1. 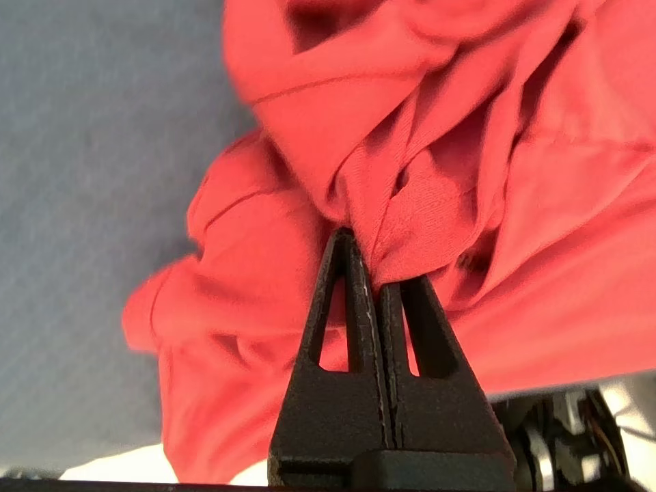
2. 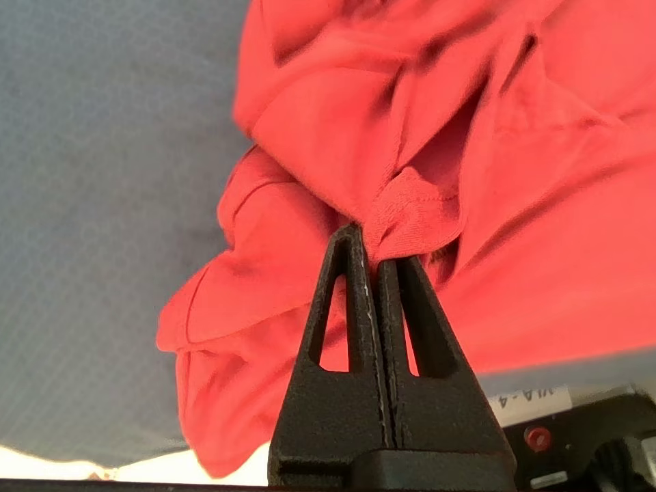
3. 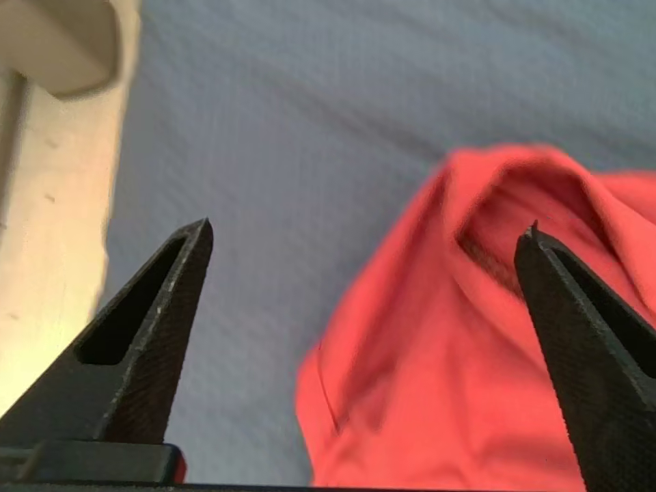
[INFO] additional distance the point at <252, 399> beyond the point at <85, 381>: 131 millimetres
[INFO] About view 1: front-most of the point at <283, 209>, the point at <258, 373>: The point at <283, 209>
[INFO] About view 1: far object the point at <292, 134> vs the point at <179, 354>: The point at <179, 354>
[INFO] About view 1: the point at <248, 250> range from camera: 160 millimetres
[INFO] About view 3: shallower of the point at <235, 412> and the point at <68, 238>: The point at <235, 412>
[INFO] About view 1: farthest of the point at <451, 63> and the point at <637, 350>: The point at <637, 350>
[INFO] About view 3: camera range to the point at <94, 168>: 932 millimetres
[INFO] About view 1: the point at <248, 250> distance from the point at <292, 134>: 46 millimetres
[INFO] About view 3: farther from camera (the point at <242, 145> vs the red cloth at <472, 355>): The point at <242, 145>
